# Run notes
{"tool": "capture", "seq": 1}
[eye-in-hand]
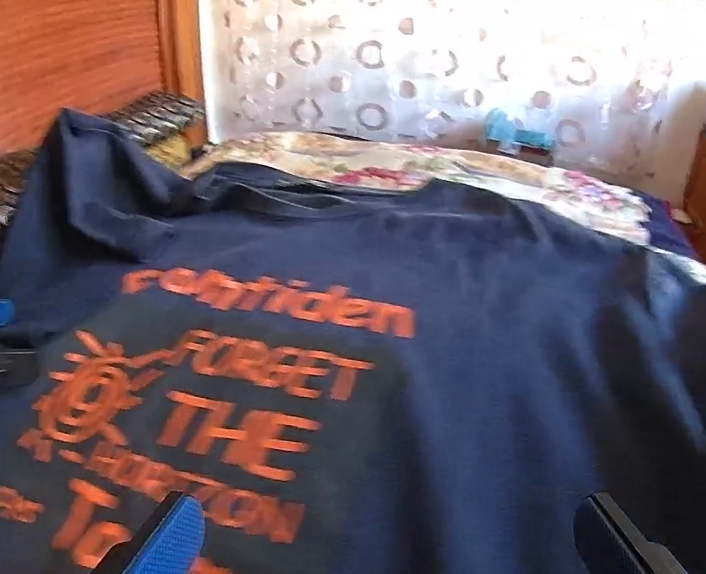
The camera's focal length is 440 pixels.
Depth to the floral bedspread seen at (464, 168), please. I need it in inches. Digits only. 47.0
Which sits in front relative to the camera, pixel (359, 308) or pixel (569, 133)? pixel (359, 308)
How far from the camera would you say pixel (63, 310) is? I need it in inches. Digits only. 8.7
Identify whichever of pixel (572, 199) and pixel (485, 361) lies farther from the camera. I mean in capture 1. pixel (572, 199)
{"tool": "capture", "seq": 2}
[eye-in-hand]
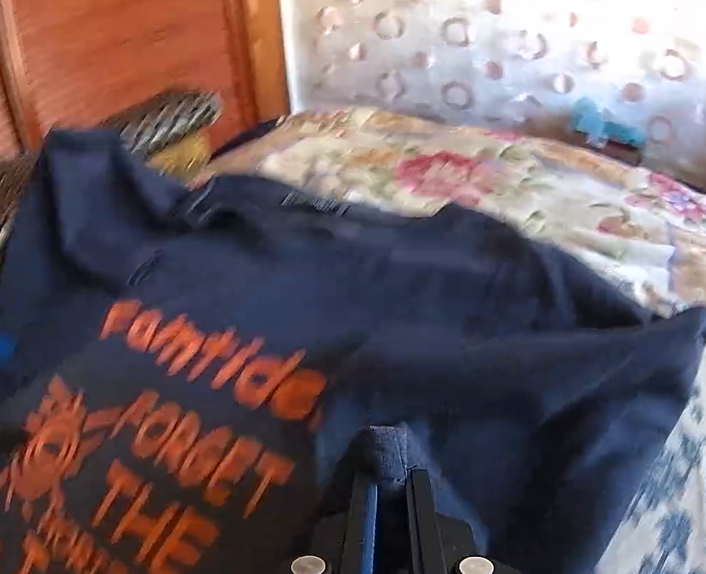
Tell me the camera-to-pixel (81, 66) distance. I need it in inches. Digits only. 29.6
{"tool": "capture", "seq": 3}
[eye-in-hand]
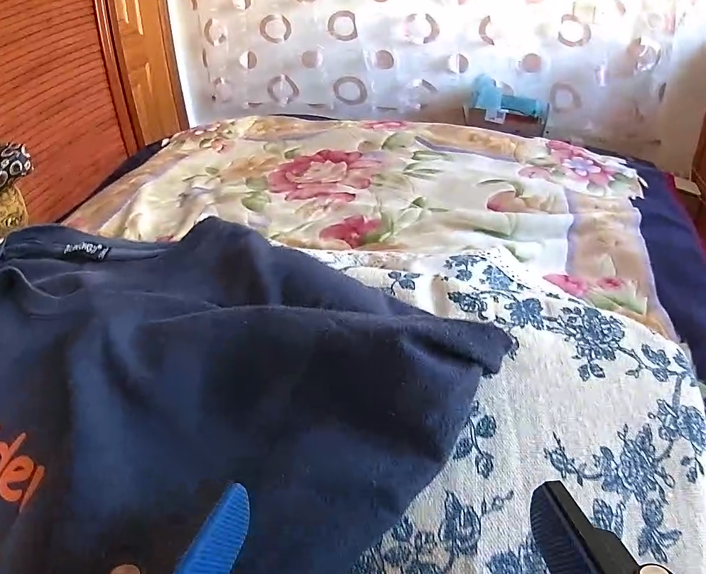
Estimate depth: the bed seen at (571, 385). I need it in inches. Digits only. 7.7
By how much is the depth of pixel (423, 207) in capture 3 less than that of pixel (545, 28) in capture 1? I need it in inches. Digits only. 27.9
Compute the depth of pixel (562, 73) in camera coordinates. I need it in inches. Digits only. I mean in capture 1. 65.3
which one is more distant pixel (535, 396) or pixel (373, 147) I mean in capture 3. pixel (373, 147)
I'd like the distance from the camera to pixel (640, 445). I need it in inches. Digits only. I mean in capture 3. 6.5
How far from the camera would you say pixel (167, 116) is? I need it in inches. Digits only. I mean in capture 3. 78.3
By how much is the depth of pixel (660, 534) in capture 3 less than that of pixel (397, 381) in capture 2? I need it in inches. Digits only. 3.0
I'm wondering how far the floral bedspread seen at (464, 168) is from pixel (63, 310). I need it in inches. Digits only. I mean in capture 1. 44.6
